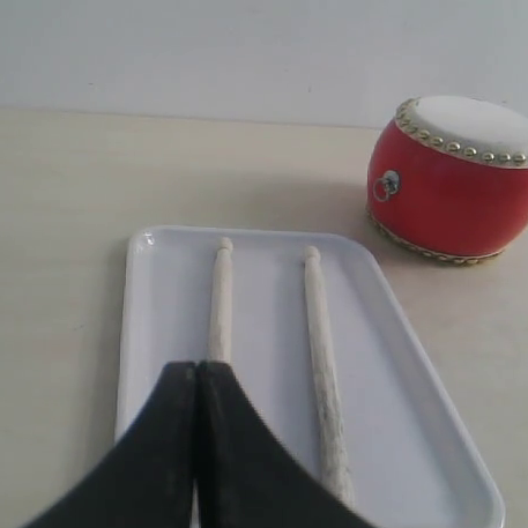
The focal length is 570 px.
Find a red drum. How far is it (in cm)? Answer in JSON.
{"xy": [459, 176], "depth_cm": 42.7}
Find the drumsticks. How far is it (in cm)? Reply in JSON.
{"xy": [222, 298], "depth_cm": 41.1}
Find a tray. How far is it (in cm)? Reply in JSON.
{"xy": [430, 416], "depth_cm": 34.1}
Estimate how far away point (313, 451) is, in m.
0.32
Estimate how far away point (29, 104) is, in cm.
64.2
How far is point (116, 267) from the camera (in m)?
0.43
